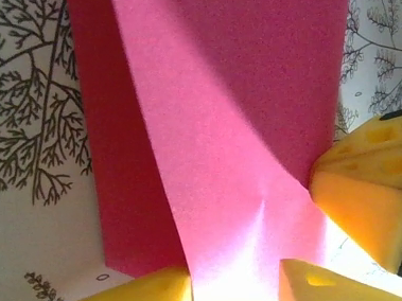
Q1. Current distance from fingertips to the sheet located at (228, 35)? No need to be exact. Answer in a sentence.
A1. From the end effector fingertips to the sheet located at (228, 35) it is 6 centimetres.

